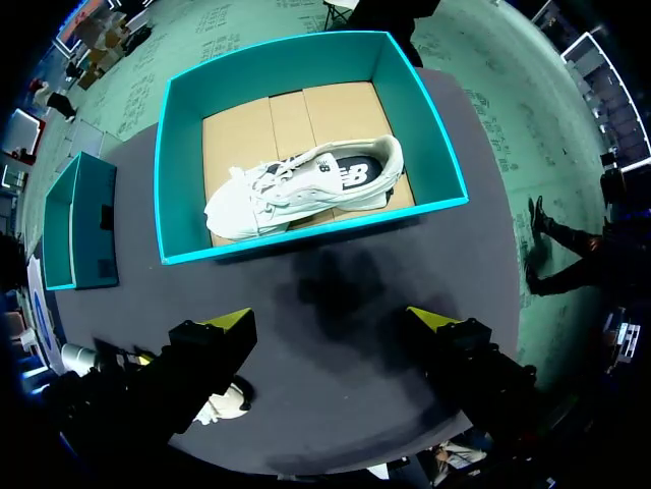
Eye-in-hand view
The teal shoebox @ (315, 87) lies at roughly 35cm from the camera.
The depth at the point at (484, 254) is 35cm.
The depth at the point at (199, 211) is 30cm.
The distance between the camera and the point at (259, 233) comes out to 28cm.
